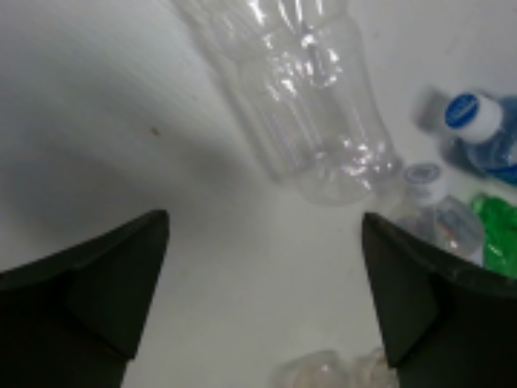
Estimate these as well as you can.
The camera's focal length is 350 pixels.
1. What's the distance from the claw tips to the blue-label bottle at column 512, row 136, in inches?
7.8in
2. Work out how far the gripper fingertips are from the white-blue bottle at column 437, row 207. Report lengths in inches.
5.7in
